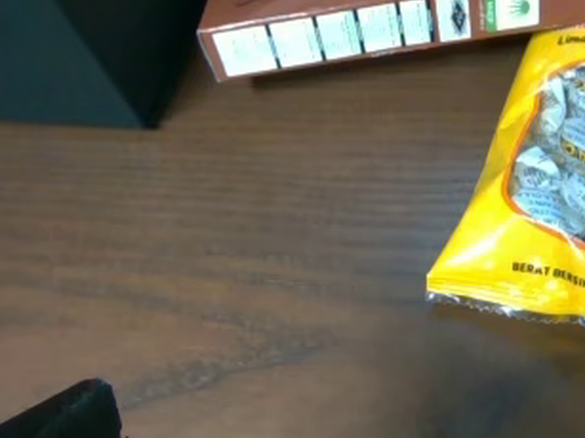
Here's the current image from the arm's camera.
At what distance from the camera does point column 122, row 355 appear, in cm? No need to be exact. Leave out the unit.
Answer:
21
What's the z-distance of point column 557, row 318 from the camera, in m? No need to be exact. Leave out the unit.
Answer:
0.18
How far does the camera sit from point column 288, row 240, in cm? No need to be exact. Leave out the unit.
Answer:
22
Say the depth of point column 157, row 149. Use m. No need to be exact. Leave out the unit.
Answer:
0.25
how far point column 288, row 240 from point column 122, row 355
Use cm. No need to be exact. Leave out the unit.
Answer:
6
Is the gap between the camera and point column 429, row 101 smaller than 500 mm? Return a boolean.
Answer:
true
